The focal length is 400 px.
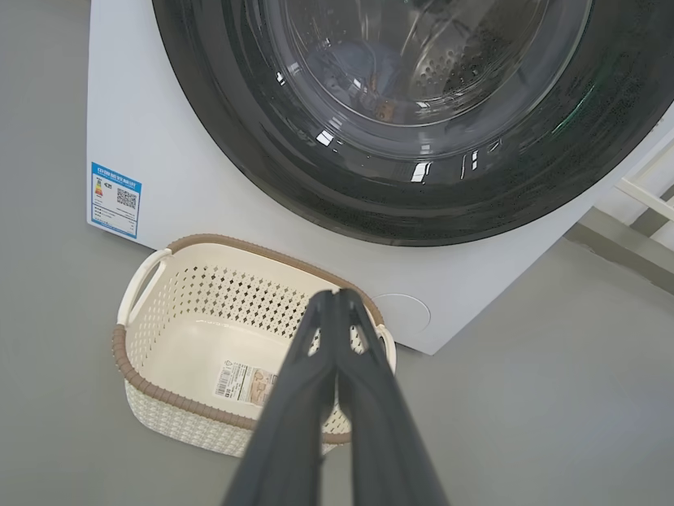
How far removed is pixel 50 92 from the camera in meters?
0.716

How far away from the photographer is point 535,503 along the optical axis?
0.560 metres

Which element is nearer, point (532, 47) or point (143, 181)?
point (532, 47)

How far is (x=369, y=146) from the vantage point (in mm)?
431

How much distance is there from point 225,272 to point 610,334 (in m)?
0.923

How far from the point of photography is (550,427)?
0.668m

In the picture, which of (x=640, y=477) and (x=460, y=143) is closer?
(x=460, y=143)

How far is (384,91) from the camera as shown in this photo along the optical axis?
408mm

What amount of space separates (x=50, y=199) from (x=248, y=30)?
1.405ft

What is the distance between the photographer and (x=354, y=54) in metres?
0.388

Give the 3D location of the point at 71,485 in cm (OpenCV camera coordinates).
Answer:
(-25.8, 22.6, 39.1)

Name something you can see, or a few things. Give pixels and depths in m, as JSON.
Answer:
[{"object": "basket", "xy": [218, 298], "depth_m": 0.553}]

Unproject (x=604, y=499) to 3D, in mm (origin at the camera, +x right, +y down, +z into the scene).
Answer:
(415, 385, 608)

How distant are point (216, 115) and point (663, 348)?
1196 millimetres

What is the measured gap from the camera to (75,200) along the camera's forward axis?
0.598 m

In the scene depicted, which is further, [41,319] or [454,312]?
[454,312]

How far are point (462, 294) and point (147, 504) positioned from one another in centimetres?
44.1

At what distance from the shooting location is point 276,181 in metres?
0.428
